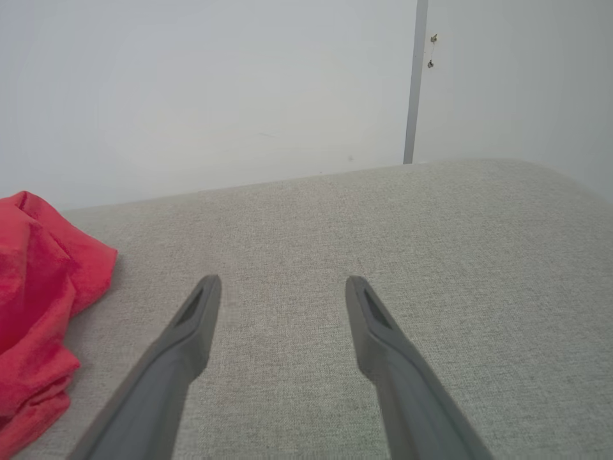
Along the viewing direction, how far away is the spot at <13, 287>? The spot at <13, 287> sits about 0.157 m away.
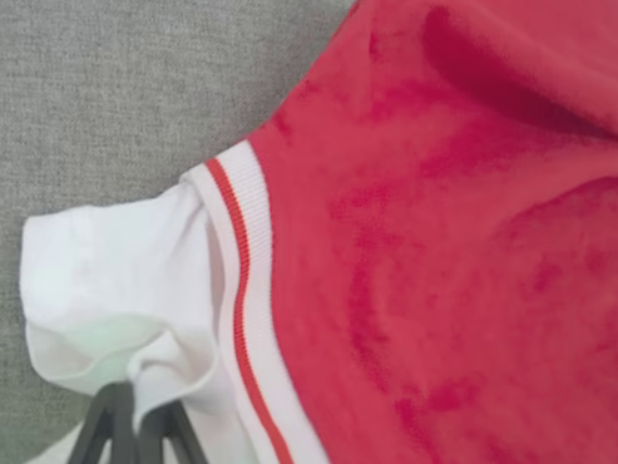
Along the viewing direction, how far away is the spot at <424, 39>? The spot at <424, 39> sits about 0.197 m away.
